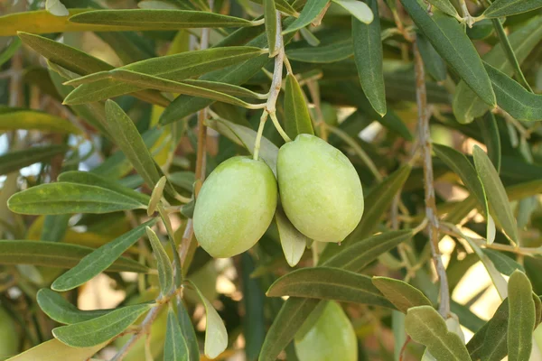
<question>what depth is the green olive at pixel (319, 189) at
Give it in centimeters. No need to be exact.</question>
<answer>~20 centimeters</answer>
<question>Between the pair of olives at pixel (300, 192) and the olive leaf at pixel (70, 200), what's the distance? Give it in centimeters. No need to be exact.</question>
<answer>~7 centimeters</answer>
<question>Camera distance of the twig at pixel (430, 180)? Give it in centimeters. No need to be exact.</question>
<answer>~27 centimeters</answer>
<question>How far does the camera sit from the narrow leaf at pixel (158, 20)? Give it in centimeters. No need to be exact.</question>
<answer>~22 centimeters</answer>
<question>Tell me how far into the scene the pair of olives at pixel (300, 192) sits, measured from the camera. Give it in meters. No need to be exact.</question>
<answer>~0.20 meters</answer>
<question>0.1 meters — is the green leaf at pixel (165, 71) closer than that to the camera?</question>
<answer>No</answer>
